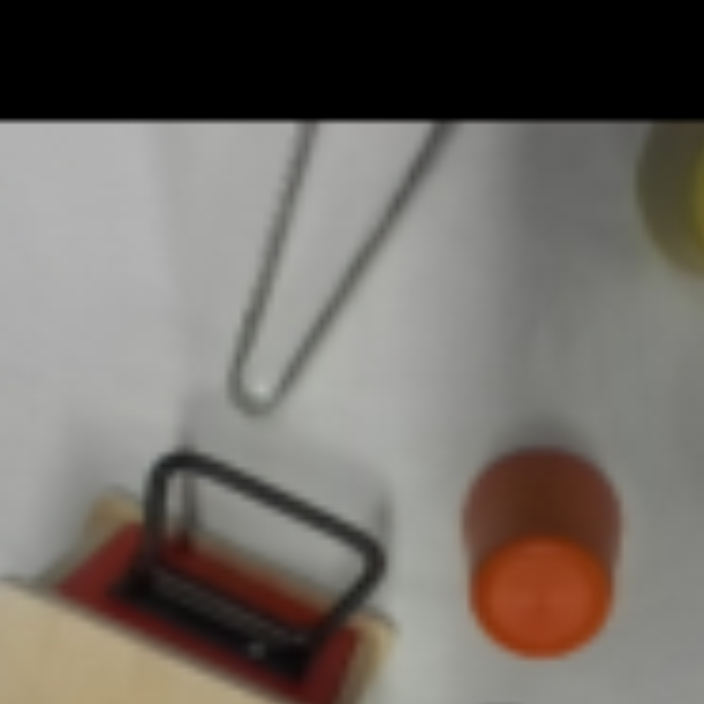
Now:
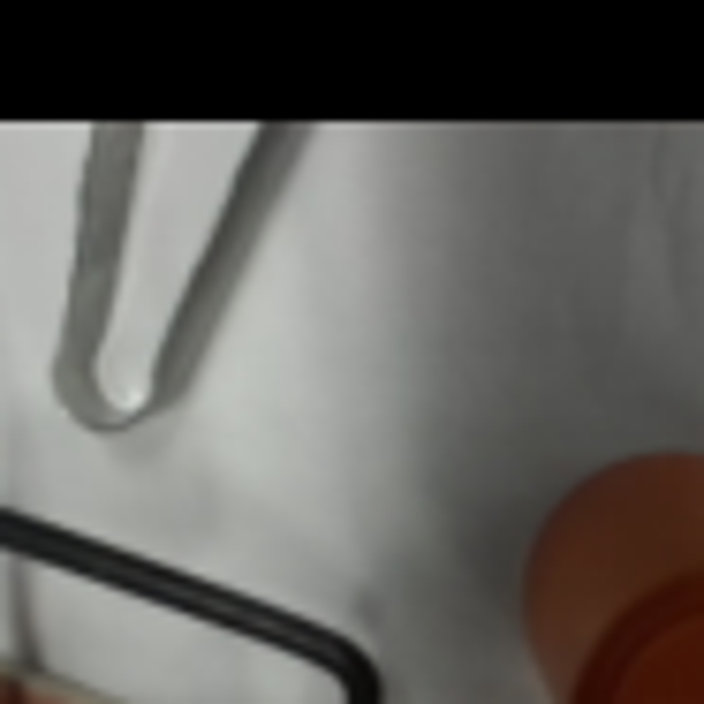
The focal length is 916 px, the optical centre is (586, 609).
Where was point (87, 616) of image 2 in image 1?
[225, 502]
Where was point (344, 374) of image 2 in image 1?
[376, 390]
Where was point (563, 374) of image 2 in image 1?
[494, 402]
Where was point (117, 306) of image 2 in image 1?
[257, 342]
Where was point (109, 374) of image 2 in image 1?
[250, 378]
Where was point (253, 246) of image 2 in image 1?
[333, 318]
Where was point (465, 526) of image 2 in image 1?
[434, 475]
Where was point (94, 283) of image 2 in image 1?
[248, 332]
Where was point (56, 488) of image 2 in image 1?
[215, 433]
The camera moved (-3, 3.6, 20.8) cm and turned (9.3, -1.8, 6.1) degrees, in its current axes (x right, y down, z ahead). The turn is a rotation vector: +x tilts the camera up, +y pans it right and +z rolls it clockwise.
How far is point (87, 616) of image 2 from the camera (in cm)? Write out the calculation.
Same point in image 1: (225, 502)
Lens distortion: small
Without the rotation = (225, 502) rotated by (-9.3, 1.8, -6.1) degrees = (257, 688)
Shift in x = 257 - 87 = 170 px
Pixels from centre = 257 - 586 = -329 px
Depth = (focal length · move right - pixels from centre · move ahead) / shift = (916 · (-3) - (-329) · 20.8) / 170 = (-2748 - (-6843.2)) / 170 = 4095.2 / 170 = 24.1 cm
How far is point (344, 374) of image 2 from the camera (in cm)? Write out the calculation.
Same point in image 1: (376, 390)
Lens distortion: small
Without the rotation = (376, 390) rotated by (-9.3, 1.8, -6.1) degrees = (397, 564)
Shift in y = 564 - 374 = 190 px
Pixels from centre = 564 - 609 = -45 px
Depth = (focal length · move down - pixels from centre · move ahead) / shift = (916 · 3.6 - (-45) · 20.8) / 190 = (3297.6 - (-936)) / 190 = 4233.6 / 190 = 22.3 cm
